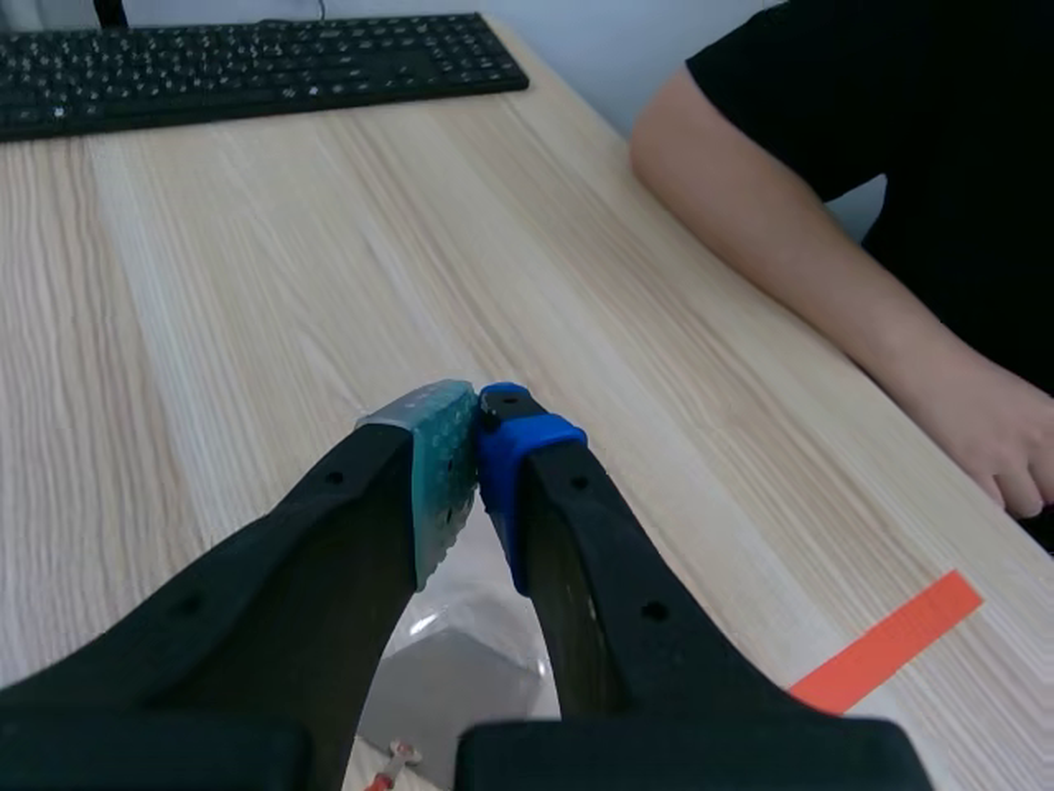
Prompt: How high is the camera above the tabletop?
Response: 28.4 cm

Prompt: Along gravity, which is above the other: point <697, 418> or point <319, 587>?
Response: point <319, 587>

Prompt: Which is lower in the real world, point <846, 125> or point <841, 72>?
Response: point <846, 125>

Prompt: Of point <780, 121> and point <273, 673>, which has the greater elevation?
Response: point <273, 673>

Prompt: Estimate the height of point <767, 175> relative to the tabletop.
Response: 5.9 cm

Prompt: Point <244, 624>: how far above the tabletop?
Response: 21.6 cm

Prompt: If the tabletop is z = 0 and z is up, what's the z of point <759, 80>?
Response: 10.3 cm

